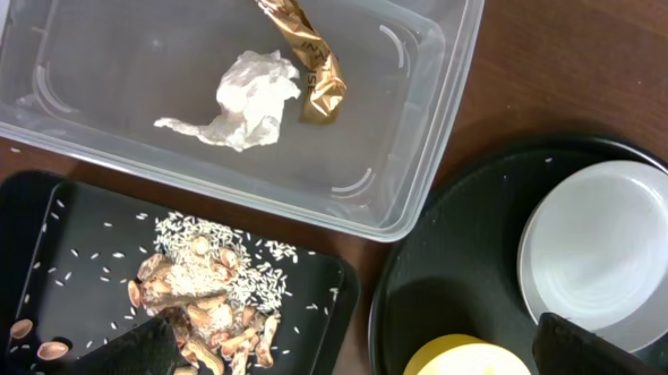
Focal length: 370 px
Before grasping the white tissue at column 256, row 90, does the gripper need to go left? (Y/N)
Y.
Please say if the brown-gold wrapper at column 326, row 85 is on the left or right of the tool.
Confirmed: left.
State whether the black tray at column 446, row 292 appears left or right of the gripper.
Hmm, right.
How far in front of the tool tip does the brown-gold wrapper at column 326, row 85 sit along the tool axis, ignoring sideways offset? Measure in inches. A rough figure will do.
Close to 9 in.
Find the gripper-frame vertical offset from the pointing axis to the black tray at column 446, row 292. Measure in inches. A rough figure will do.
Move the gripper 6 in down.
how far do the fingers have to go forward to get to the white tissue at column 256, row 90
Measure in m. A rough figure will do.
Still 0.20 m.
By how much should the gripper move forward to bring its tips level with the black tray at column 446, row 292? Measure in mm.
That'd be 205 mm.
